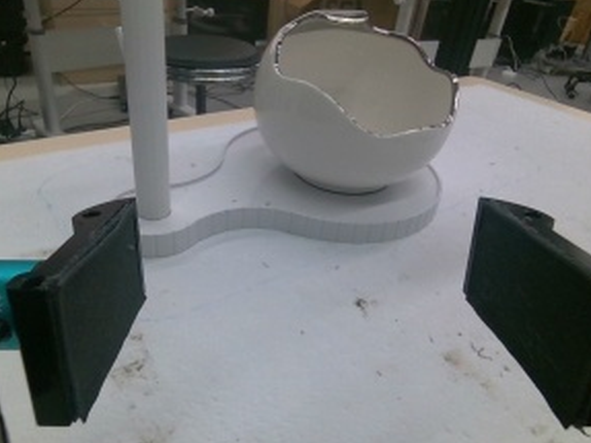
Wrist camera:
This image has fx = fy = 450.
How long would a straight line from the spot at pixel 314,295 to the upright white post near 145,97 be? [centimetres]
roughly 13.7 centimetres

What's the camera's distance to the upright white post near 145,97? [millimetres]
Close to 225 millimetres.

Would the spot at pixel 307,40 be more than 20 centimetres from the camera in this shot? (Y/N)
Y

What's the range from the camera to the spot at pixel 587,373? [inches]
It's 2.9 inches away.

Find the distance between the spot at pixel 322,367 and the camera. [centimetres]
Its depth is about 20.4 centimetres.

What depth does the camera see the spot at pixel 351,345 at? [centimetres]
21.8 centimetres or so.

